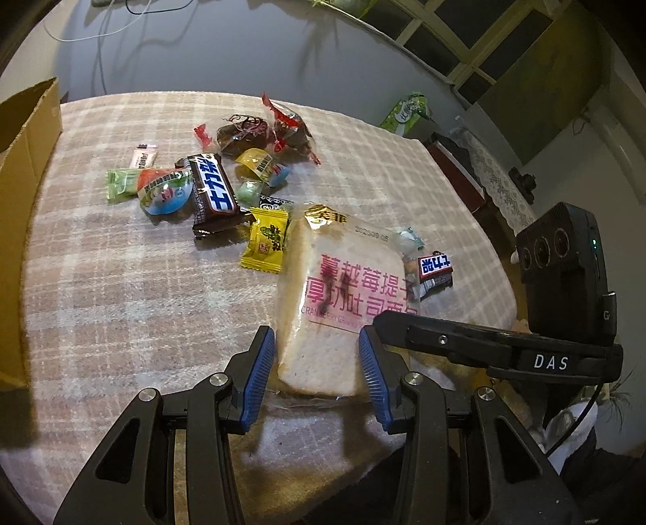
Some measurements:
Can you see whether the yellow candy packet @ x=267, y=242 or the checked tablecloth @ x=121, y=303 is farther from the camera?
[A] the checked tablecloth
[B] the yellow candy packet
B
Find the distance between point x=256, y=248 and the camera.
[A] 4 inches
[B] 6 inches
B
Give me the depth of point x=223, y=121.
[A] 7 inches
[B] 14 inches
A
